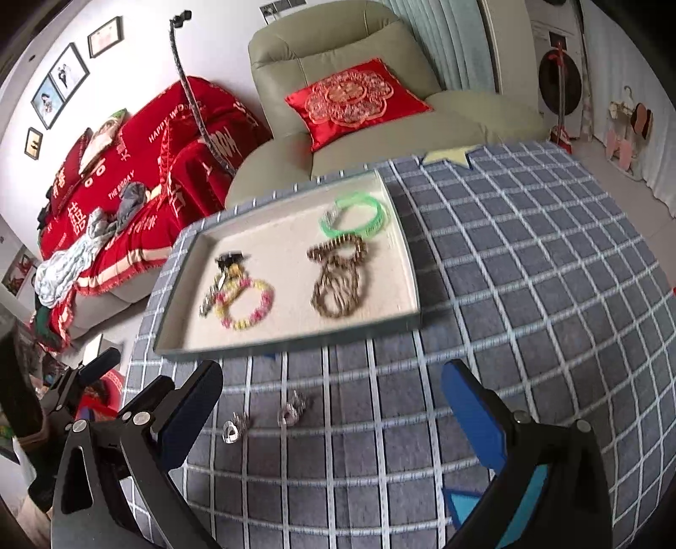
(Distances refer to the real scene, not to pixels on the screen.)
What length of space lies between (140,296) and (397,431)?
1476mm

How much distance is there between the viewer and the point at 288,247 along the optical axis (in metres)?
0.309

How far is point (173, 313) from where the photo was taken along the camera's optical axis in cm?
29.1

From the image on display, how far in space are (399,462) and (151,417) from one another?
15.9cm

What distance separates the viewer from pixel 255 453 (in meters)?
0.181

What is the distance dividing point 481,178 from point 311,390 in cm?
32.5

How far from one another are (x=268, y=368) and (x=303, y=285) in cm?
9.1

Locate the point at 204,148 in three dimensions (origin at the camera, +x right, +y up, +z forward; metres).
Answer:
(-0.436, 0.485, 0.727)

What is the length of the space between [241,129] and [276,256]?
1.135 metres

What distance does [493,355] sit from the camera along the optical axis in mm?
167

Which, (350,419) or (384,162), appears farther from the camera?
(384,162)

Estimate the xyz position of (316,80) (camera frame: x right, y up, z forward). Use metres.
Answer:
(-0.060, 0.845, 0.803)

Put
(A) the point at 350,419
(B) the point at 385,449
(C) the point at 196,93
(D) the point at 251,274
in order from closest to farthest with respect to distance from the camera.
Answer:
(B) the point at 385,449, (A) the point at 350,419, (D) the point at 251,274, (C) the point at 196,93

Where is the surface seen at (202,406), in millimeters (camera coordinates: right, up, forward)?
(-49, -45, 83)

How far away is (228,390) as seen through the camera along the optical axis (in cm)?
22.7

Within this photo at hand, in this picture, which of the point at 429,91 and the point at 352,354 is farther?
the point at 429,91

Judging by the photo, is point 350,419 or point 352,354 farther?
point 352,354

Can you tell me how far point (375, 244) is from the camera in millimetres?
268

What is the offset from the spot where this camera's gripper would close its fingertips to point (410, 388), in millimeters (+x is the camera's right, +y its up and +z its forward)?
(58, -38, 48)

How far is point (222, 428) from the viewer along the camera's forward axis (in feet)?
0.668

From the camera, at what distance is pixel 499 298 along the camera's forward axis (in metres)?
0.190

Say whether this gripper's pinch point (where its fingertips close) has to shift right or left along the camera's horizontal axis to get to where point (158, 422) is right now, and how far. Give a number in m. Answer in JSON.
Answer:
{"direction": "left", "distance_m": 0.055}

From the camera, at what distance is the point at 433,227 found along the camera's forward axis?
0.259 m

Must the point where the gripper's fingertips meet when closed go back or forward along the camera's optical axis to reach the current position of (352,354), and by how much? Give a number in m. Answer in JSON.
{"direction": "forward", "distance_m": 0.081}

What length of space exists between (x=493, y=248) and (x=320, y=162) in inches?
21.76

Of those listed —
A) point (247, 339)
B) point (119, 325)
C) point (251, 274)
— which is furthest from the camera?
point (119, 325)

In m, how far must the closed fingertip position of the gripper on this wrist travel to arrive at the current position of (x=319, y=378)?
0.087
